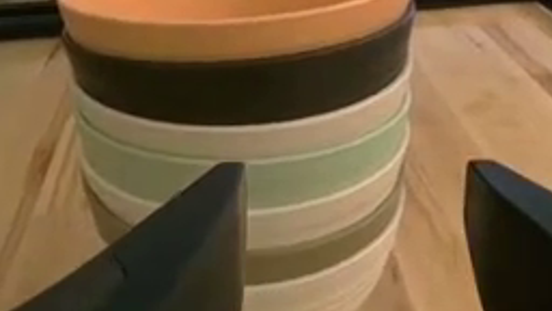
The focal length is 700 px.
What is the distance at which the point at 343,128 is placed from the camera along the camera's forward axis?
0.260 meters

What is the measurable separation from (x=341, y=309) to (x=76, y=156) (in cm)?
28.9

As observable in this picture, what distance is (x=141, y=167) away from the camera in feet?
0.878

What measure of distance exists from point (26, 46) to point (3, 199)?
12.03 inches

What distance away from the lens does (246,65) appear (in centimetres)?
23.8

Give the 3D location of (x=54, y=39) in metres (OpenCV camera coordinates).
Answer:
(-0.239, -0.126, 0.758)

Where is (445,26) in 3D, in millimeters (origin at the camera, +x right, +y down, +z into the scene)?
(183, -139, 740)

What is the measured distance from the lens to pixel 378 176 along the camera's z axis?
0.284 metres

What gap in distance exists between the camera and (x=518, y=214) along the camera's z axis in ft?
0.282

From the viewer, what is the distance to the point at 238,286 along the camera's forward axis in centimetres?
10.1

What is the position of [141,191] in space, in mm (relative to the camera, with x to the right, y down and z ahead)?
(-51, 13, 274)

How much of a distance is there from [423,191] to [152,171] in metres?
0.251

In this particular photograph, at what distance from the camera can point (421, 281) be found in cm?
39.6

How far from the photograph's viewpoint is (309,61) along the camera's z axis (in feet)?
0.792

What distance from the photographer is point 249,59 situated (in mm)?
237
